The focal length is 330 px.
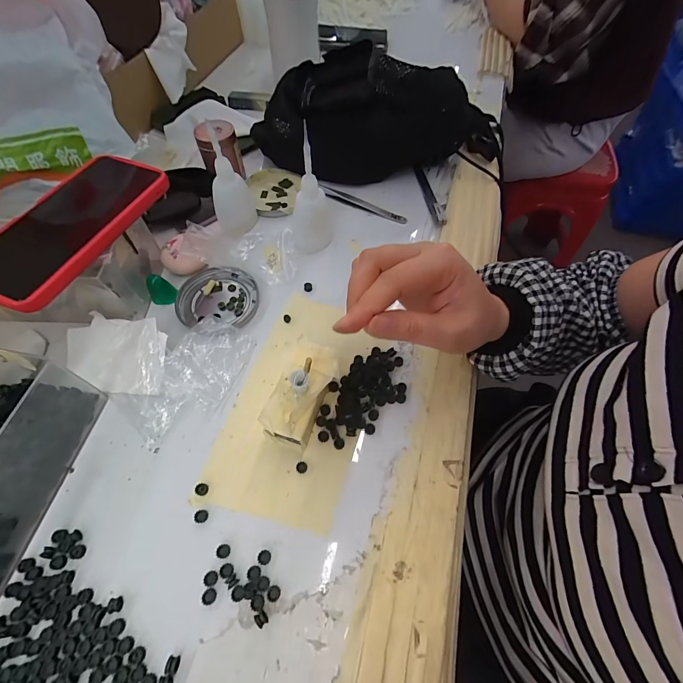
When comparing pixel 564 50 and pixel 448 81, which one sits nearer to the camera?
pixel 448 81

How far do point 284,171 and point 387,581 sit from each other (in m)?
0.44

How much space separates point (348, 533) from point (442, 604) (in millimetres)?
74

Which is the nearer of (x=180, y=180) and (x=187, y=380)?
(x=187, y=380)

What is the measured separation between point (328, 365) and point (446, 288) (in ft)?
0.36

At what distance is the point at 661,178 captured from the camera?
1.36 m

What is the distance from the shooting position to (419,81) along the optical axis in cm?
35.0

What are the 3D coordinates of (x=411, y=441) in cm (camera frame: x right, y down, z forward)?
(5.7, 8.2, 27.2)

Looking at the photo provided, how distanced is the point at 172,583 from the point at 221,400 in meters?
0.13

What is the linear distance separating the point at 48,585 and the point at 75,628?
34 millimetres

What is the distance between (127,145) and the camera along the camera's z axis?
392 mm

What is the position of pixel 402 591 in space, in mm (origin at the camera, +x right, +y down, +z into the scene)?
(41, 168, 223)

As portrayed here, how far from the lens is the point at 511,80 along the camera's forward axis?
0.59 meters

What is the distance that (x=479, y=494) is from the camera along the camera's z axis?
0.34m

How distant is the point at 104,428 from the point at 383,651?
263mm

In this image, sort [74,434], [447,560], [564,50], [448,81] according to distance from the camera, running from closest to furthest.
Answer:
[447,560]
[74,434]
[448,81]
[564,50]

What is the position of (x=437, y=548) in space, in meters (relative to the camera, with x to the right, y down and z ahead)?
(0.068, 0.147, 0.236)

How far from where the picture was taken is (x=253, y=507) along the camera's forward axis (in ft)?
0.81

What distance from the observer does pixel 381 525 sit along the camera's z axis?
0.796 ft

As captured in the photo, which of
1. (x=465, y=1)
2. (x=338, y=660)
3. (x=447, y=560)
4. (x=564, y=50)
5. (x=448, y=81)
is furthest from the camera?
(x=465, y=1)

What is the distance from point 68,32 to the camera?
13.74 inches

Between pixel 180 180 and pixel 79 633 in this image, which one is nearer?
pixel 79 633

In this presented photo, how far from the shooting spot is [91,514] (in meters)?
0.24
